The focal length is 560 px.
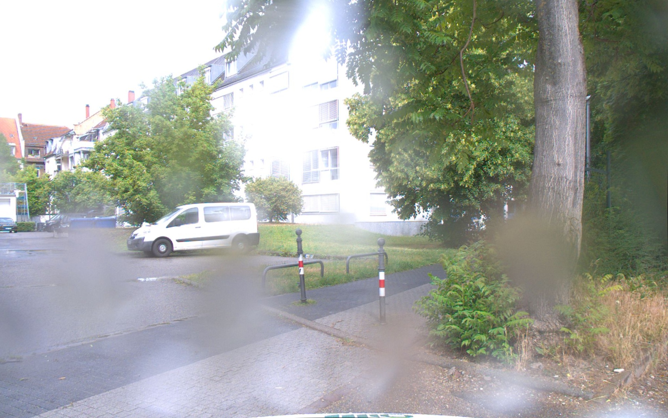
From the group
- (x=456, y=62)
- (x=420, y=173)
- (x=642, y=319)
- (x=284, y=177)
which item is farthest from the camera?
(x=284, y=177)

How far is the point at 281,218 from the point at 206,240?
1838 centimetres

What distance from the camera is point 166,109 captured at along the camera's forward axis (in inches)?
1176

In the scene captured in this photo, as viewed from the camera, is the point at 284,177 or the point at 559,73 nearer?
the point at 559,73

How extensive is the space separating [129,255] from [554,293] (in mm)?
19240

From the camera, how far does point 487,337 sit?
16.5ft

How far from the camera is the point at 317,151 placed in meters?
40.7

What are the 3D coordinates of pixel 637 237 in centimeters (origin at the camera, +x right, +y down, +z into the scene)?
(455, 45, 856)

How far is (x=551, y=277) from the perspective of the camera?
5.26m

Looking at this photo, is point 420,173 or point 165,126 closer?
point 420,173

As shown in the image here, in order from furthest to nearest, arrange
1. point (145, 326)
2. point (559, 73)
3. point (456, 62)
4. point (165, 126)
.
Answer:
1. point (165, 126)
2. point (145, 326)
3. point (456, 62)
4. point (559, 73)

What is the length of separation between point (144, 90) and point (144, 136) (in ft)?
8.35

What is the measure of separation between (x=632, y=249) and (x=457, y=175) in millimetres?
12429

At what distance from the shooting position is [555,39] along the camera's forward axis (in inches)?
207

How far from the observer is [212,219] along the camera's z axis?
21.2 meters

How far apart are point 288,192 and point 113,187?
1152cm

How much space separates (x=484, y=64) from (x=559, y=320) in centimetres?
279

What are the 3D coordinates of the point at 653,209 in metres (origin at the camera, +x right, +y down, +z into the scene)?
(5.27, 0.07, 9.43)

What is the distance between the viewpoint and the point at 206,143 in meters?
28.0

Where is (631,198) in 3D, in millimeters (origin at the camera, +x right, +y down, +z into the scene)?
(4817, -115, 9253)

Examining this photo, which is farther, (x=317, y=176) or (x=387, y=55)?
(x=317, y=176)

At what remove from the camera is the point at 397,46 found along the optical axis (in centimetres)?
587

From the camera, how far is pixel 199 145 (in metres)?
28.3
